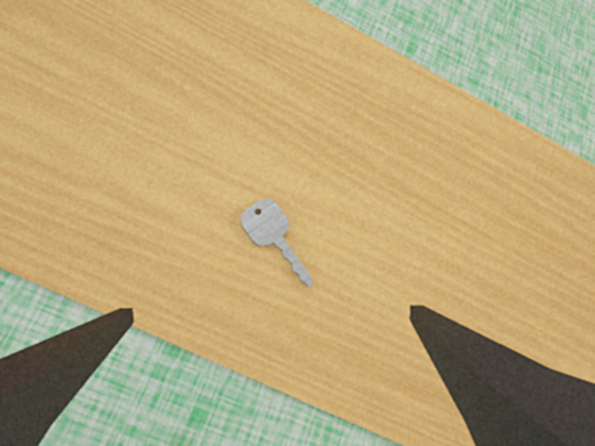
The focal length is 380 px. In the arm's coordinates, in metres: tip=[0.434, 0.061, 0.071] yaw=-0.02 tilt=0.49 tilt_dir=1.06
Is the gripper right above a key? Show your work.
Key: pixel (272, 232)
Going straight down, the gripper lands at: (245, 314)
Offset right in the picture ~ 0.013 m
Offset up in the picture ~ 0.043 m
Picture right, in the arm's axes = (cos(yaw), sin(yaw)) = (cos(-0.02), sin(-0.02)) = (1.000, -0.020)
Picture up, in the arm's axes = (-sin(yaw), cos(yaw)) = (0.020, 1.000)
Move = offset right * picture right + offset up * picture up = 0.013 * (1.000, -0.020) + 0.043 * (0.020, 1.000) = (0.014, 0.043) m
Goal = tip + move = (0.434, 0.061) + (0.014, 0.043) = (0.448, 0.104) m
Distance to move = sqrt(0.014**2 + 0.043**2) = 0.045 m
Lined up (within 0.02 m)? 0.045 >= 0.02, so no
